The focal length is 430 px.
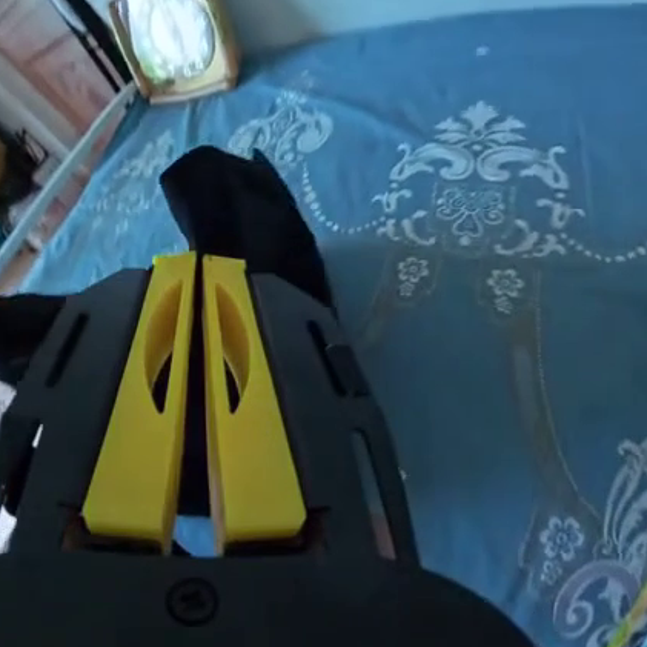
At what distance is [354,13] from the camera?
0.88 meters

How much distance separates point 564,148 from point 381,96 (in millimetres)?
367

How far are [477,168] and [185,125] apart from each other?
0.80 meters

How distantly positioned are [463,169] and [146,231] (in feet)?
2.14

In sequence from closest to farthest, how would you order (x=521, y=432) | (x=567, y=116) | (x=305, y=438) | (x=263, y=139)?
(x=305, y=438)
(x=521, y=432)
(x=567, y=116)
(x=263, y=139)

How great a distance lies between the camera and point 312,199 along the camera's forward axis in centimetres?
72.0

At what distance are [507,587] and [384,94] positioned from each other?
31.27 inches

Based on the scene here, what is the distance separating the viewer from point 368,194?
26.69 inches

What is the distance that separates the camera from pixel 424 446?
18.50 inches

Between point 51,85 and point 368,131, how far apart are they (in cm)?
197.8

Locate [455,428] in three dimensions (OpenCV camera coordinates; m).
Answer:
(0.147, 0.113, 0.467)

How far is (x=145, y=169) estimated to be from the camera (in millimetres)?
1019

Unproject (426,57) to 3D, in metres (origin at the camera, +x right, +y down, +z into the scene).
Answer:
(0.238, -0.517, 0.773)

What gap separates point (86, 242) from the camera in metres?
0.97

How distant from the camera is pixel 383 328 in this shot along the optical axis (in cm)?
55.8

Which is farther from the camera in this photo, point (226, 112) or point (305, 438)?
point (226, 112)

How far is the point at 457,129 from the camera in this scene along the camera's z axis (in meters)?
0.66

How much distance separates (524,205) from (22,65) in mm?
2416

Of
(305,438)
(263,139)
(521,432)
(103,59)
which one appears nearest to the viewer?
(305,438)

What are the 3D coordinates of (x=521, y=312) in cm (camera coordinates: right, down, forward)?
(23.6, -0.8, 49.7)

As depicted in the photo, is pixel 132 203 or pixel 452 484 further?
pixel 132 203

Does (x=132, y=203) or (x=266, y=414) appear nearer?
(x=266, y=414)

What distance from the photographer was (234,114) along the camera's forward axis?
3.154ft
